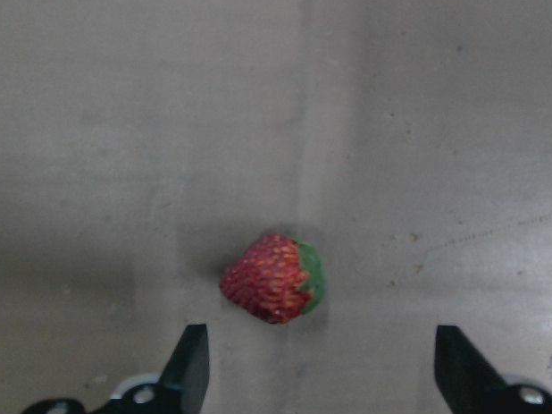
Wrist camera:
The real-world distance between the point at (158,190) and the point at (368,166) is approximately 3 inches.
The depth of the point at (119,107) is 6 inches.
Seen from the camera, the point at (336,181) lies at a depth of 7 inches.
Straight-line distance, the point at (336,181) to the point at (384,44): 2 inches.
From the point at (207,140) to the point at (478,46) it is 4 inches.
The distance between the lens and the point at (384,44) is 6 inches.
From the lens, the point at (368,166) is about 7 inches away.
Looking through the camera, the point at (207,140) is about 6 inches away.
